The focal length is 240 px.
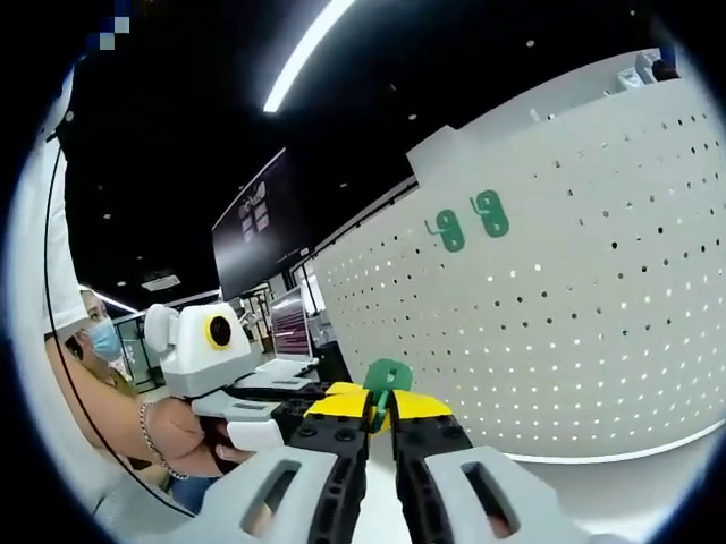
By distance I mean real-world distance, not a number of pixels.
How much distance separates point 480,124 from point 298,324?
2.880m

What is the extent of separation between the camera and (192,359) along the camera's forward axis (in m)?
0.119

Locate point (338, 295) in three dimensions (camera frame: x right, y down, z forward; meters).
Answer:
(-0.068, 0.031, 0.432)

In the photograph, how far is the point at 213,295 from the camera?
4.858 metres

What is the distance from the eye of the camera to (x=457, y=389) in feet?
0.900

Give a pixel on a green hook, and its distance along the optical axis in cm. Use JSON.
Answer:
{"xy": [386, 377], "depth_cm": 12.0}

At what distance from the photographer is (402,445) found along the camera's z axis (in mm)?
61

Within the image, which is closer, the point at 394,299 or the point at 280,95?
the point at 394,299

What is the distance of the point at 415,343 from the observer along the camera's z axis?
314 mm

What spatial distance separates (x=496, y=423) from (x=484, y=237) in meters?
0.230

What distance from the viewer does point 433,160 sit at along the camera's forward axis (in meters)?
2.680

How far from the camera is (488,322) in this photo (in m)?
0.228

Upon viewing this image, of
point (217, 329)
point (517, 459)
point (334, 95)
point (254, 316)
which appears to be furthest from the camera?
point (254, 316)

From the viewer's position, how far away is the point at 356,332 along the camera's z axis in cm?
41.6

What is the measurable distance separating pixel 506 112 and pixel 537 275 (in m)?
2.896

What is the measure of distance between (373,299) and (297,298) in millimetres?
486

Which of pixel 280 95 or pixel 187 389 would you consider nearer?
pixel 187 389

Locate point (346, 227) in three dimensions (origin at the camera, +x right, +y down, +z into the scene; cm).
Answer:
(-58.2, -100.8, 462.9)
